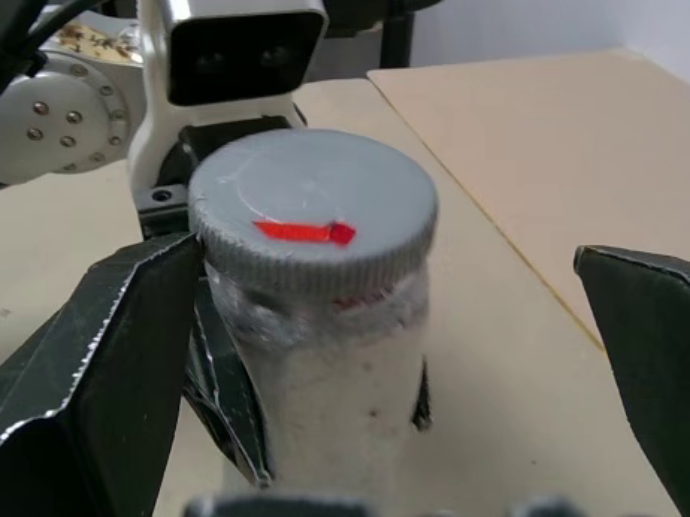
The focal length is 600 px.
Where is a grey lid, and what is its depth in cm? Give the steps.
Position in the image: (275, 178)
Edge pixels: (190, 213), (436, 213)
Size in pixels = 436 - 190 = 246 px
True size ≈ 4.4 cm
Distance = focal length · true size / size in pixels = 600 · 4.4 / 246 = 10.7 cm
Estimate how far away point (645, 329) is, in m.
0.08
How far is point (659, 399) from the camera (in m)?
0.08
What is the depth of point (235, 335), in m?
0.11
